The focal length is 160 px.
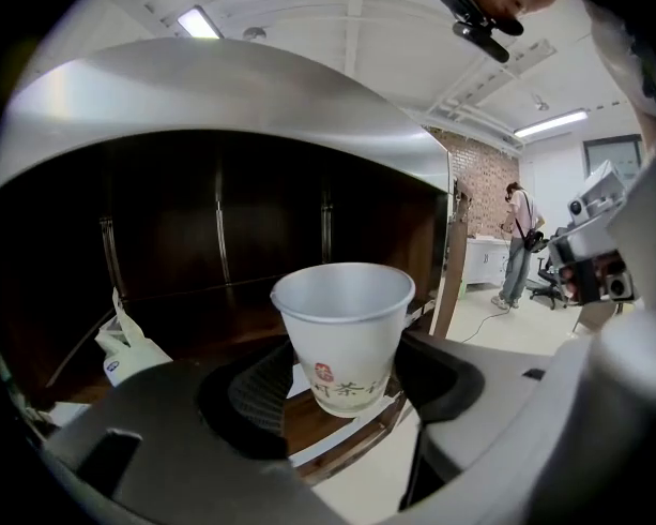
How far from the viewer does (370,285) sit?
96mm

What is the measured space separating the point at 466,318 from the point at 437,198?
204.3 cm

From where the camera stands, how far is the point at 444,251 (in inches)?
10.57

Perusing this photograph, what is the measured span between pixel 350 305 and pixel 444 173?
272 mm

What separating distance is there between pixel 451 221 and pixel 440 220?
2.1 cm

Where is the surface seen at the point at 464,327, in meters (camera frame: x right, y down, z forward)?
(1.504, 0.732, 1.382)

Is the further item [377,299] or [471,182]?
[471,182]

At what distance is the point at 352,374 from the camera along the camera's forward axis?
67mm

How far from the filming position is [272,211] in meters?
0.477

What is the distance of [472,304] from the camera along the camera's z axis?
1.677m

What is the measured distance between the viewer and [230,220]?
416 mm

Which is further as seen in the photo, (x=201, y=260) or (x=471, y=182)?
(x=471, y=182)

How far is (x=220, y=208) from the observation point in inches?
15.58

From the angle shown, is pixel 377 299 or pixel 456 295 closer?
pixel 377 299

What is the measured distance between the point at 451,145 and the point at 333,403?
3.170 metres

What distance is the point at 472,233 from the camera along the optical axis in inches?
83.25

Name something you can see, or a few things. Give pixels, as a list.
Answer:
- white bag (125, 351)

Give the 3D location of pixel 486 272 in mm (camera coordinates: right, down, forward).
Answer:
(2524, 180, 1928)
